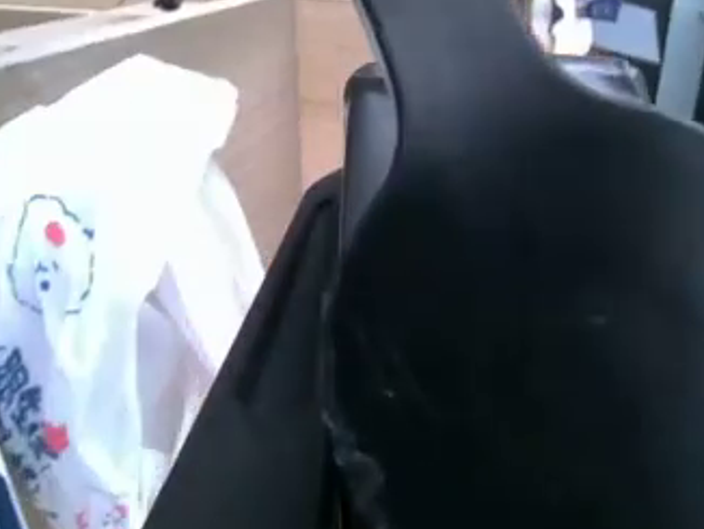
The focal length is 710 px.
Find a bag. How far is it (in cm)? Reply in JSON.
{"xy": [111, 251], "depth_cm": 36.6}
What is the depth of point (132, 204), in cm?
37.2
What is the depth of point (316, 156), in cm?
84.4
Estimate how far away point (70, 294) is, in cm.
36.3
